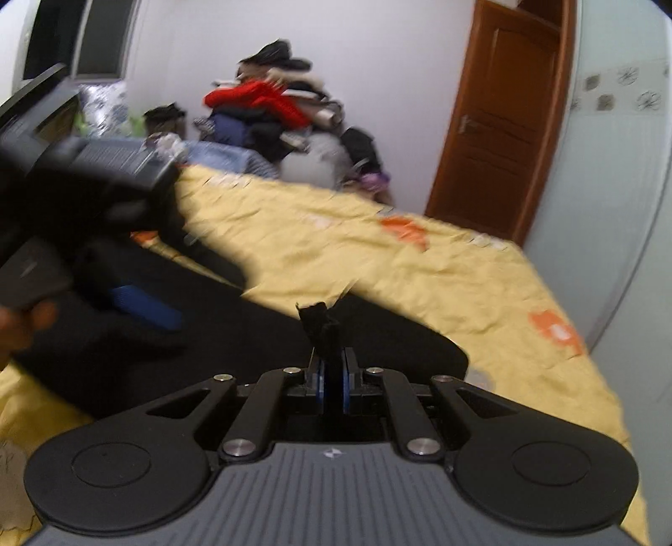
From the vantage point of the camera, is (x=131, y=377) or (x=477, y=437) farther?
(x=131, y=377)

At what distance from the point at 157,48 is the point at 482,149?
2.97 m

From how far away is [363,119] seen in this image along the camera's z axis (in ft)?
6.98

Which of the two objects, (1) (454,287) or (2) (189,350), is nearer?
(2) (189,350)

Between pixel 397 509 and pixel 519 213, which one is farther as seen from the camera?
pixel 519 213

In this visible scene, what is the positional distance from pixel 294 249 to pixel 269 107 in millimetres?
1582

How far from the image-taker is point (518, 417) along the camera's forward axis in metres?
0.06

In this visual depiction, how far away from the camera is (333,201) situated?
2.023ft

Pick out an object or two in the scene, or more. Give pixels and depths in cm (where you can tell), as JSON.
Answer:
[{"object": "pants", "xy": [252, 336]}, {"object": "brown door", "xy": [500, 126], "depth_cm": 187.4}]

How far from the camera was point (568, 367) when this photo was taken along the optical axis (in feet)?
0.85

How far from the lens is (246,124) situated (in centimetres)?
160.6

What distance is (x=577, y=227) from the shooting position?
79.6 centimetres

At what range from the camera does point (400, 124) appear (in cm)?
209.0

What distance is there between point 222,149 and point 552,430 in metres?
1.13

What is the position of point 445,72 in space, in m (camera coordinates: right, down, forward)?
(0.838, -1.559, 1.839)

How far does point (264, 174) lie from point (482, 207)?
1819 millimetres

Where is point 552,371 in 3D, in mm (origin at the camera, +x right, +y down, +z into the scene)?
(224, 90, 255)

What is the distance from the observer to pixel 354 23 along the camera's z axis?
5.863ft
